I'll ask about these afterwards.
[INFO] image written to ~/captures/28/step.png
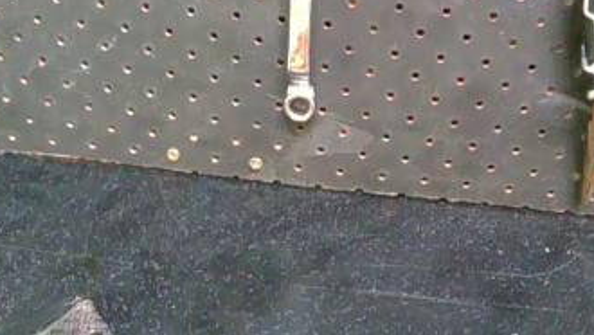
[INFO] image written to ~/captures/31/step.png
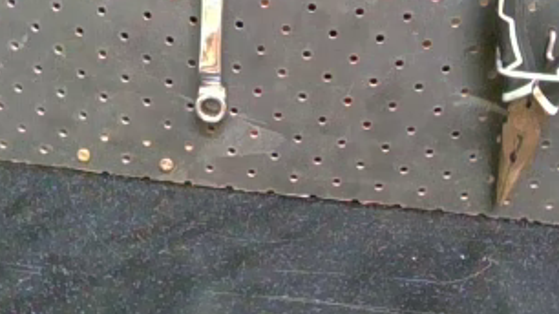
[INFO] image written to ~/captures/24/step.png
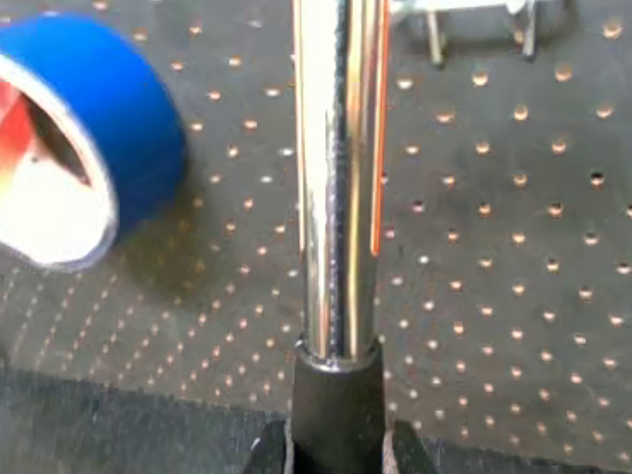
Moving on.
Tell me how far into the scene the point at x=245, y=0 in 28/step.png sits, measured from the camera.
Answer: 32.5 cm
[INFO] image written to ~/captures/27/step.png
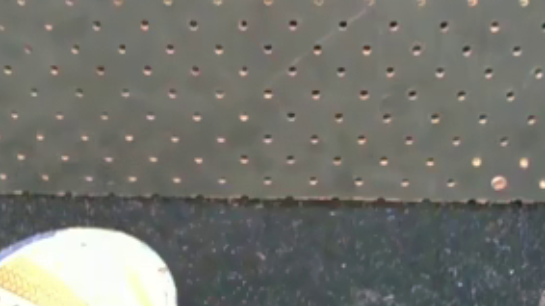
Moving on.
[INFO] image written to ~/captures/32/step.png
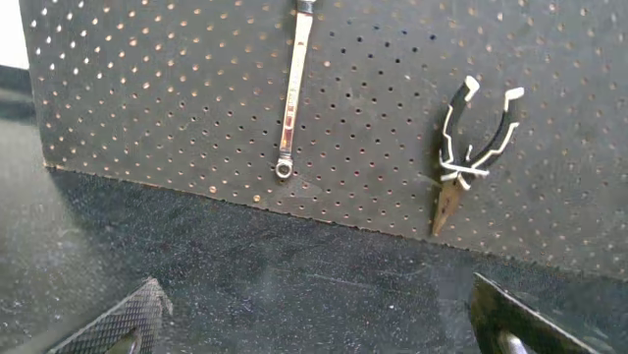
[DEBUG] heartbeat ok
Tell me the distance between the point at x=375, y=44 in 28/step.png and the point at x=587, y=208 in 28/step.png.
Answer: 16.7 cm
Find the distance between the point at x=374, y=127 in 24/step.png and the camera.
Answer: 7.0 cm
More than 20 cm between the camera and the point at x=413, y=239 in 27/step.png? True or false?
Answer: true
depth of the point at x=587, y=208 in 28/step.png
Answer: 34.6 cm
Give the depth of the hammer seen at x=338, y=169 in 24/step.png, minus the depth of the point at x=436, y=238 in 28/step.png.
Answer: -26.2 cm
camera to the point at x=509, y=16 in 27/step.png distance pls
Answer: 31.9 cm
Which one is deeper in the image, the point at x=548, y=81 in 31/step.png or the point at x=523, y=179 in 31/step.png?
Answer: the point at x=523, y=179 in 31/step.png
